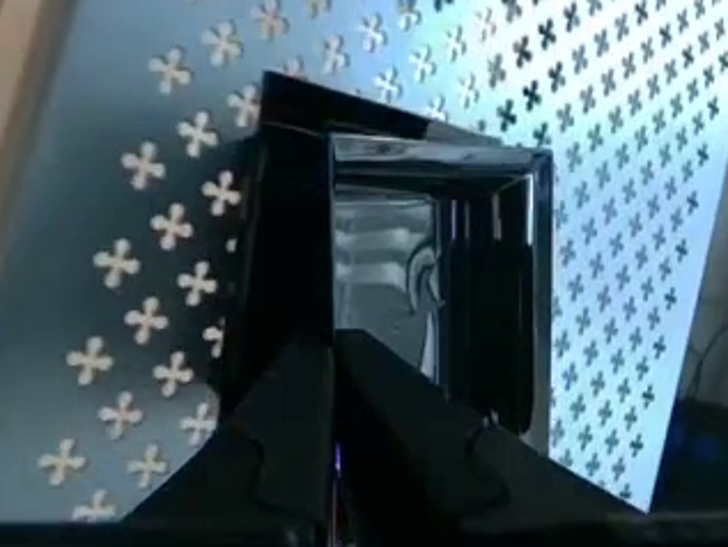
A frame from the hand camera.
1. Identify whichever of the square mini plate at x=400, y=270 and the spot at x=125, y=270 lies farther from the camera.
Comparing the square mini plate at x=400, y=270 with the spot at x=125, y=270, the object at greater depth is the square mini plate at x=400, y=270.
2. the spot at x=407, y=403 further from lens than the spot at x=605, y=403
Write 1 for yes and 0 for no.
0
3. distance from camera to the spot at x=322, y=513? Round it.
From the viewpoint of this photo, the spot at x=322, y=513 is 0.06 meters away.
